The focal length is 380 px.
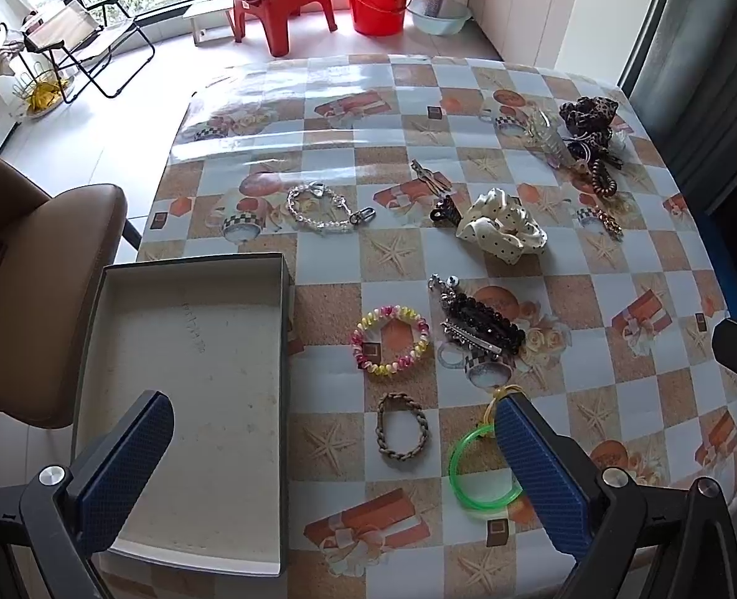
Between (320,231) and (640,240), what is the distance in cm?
41.4

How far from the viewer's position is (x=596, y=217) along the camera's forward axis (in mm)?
423

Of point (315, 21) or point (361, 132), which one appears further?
point (315, 21)

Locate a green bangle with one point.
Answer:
[483,472]

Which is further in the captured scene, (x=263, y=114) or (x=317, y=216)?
(x=263, y=114)

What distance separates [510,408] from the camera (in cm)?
10.4

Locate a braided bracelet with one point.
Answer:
(403, 436)

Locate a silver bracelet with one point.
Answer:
(322, 210)

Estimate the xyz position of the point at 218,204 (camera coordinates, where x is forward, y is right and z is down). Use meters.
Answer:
(0.423, -0.177, -0.113)

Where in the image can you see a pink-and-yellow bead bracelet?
(391,341)

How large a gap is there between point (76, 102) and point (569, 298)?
2.329 meters

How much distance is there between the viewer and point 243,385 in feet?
1.090

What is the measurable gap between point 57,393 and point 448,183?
0.643m

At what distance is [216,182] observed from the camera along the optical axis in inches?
17.27

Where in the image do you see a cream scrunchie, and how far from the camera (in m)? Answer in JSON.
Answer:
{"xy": [500, 232], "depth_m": 0.382}

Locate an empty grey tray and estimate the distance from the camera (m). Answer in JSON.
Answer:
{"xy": [191, 388], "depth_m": 0.328}

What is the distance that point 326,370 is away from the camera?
346 mm

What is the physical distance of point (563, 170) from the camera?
0.455 meters

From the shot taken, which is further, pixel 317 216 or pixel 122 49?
pixel 122 49

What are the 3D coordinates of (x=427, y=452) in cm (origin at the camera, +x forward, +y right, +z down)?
(31.6, 5.3, 13.4)

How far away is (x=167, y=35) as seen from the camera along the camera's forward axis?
1.606m

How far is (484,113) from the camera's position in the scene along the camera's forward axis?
1.607 ft

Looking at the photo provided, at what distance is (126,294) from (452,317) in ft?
1.136
